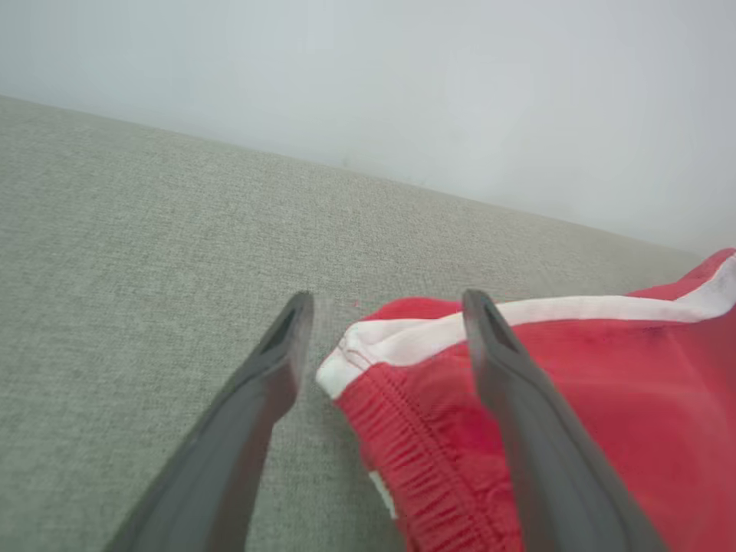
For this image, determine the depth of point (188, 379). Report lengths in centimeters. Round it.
It's about 14 centimeters away.
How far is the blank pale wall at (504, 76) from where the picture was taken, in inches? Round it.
The depth is 16 inches.
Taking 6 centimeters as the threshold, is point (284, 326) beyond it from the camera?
Yes
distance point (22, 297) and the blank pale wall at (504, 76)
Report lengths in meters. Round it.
Roughly 0.46 meters.
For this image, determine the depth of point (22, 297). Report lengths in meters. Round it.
Depth: 0.14 meters.
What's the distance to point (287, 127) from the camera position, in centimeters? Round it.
That's 44 centimeters.
